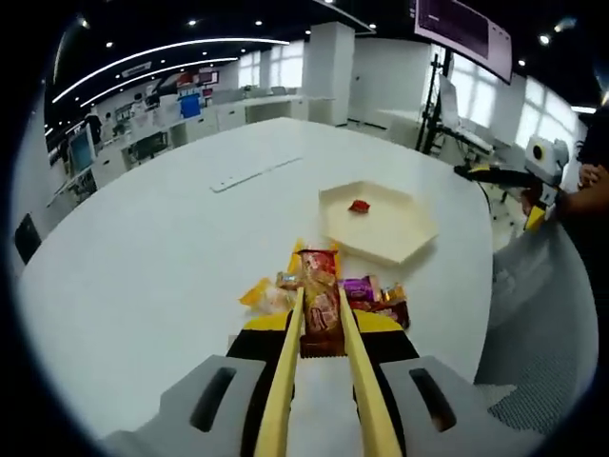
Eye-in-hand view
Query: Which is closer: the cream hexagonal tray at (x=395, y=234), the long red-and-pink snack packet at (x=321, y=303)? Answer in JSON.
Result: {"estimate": "long red-and-pink snack packet"}
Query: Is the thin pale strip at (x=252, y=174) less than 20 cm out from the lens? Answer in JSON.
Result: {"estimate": false}
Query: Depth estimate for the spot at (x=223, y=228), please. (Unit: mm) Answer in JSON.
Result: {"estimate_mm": 330}
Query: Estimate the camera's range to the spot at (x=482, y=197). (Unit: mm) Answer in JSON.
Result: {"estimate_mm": 497}
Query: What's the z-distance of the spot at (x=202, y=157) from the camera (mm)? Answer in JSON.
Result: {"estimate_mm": 603}
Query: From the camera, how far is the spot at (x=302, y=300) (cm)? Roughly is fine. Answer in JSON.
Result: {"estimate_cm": 12}
